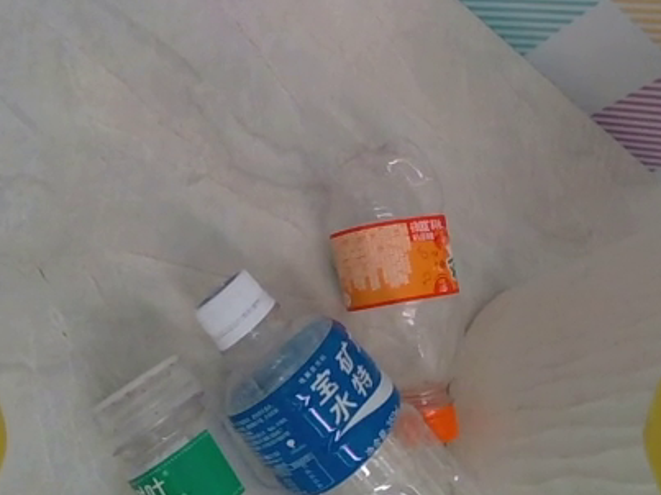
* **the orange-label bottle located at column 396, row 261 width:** 4.0 centimeters
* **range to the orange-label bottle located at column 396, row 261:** 32.2 centimeters
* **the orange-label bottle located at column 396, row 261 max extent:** 5.8 centimeters
